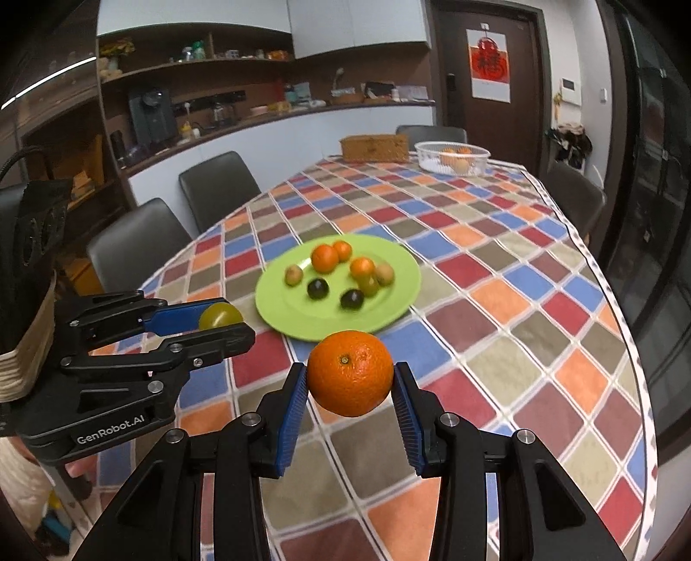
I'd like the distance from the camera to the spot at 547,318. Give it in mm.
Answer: 275
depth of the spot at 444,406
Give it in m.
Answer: 0.219
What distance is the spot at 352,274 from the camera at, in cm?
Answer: 35.8
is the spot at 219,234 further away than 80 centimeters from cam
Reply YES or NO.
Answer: NO
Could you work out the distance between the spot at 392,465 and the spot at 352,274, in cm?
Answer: 24.4
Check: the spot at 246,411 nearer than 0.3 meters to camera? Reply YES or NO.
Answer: YES
